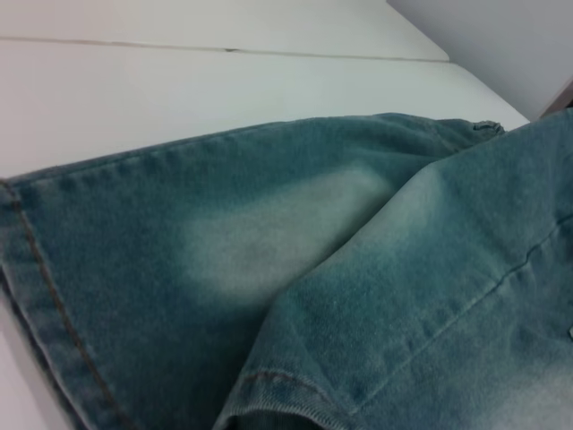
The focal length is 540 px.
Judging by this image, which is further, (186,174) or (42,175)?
(186,174)

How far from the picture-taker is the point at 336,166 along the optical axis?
1.230ft

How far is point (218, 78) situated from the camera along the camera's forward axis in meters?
0.44

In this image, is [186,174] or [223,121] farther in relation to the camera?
[223,121]

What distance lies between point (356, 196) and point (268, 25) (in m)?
0.29

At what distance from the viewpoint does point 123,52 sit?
39.6 cm

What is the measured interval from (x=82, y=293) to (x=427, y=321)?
17.8 centimetres

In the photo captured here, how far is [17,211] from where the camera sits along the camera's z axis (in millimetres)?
247

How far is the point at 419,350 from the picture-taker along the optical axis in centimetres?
28.3

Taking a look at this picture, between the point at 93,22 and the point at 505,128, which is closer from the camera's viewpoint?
the point at 93,22

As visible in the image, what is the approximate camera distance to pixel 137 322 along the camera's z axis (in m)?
0.23

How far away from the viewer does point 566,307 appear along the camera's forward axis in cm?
38.4

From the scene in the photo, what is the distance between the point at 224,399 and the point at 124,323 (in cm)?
5.3

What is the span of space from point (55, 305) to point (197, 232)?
8.6cm

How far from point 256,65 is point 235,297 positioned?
0.935 feet

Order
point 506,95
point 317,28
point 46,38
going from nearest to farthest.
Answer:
point 46,38
point 317,28
point 506,95

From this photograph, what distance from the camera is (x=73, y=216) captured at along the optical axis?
0.856 feet

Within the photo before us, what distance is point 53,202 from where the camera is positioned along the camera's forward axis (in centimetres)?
26.0

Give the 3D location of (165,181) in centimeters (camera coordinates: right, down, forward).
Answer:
(-6.5, -2.1, 30.6)

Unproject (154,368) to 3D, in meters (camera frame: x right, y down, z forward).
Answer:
(-0.051, 0.061, 0.221)

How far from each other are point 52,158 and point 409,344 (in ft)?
0.69

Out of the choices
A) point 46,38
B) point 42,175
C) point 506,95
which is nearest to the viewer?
point 42,175

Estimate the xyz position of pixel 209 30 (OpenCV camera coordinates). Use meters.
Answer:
(-0.063, -0.168, 0.493)
